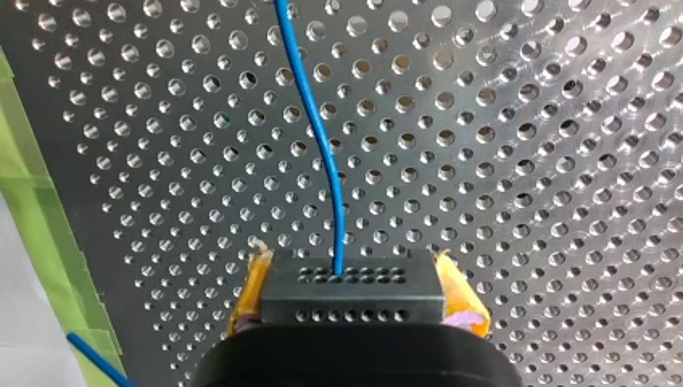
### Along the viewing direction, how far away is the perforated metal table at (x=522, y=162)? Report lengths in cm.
26.1 centimeters.

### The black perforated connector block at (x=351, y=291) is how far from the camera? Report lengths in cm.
9.9 centimeters or so.

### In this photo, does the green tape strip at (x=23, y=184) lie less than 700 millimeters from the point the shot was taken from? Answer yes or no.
yes

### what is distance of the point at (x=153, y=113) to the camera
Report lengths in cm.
Maybe 27.0 centimeters.

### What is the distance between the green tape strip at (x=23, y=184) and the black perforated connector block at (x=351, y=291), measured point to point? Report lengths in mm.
293 millimeters or so.

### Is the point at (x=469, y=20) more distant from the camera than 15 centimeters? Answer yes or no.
yes

